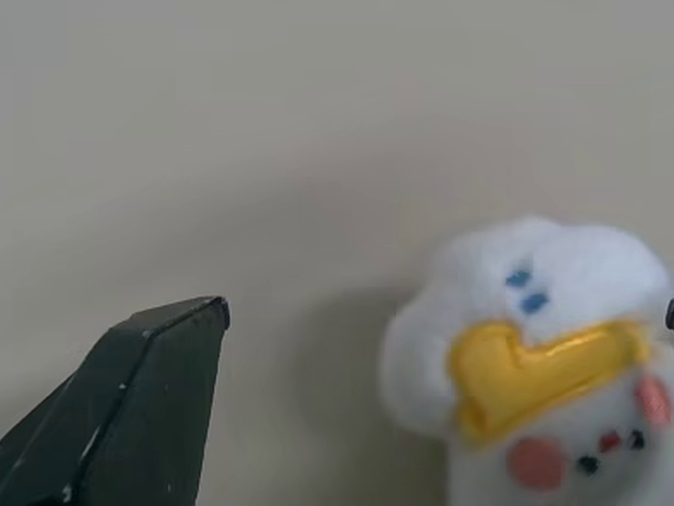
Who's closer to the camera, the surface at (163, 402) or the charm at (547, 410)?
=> surface at (163, 402)
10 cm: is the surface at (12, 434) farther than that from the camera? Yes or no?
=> No.
